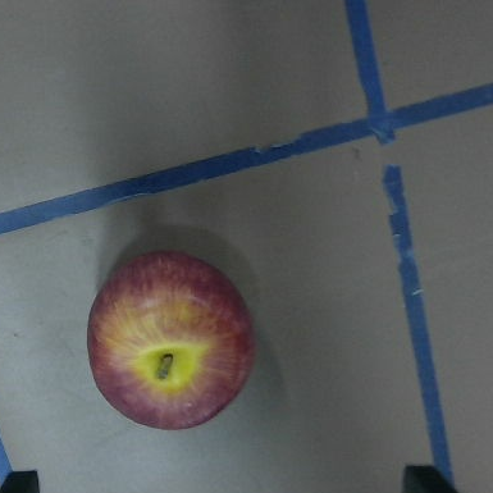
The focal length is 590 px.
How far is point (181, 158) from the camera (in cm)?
29.3
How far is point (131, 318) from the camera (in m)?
0.246
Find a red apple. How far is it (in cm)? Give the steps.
Location: (172, 348)
Endpoints: (170, 251), (170, 428)
Span in pixels = 428 - 251 = 177 px
Real span ~ 7.9 cm
Depth = focal length * real span / span in pixels = 590 * 7.9 / 177 = 26.3 cm
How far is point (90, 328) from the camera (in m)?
0.259
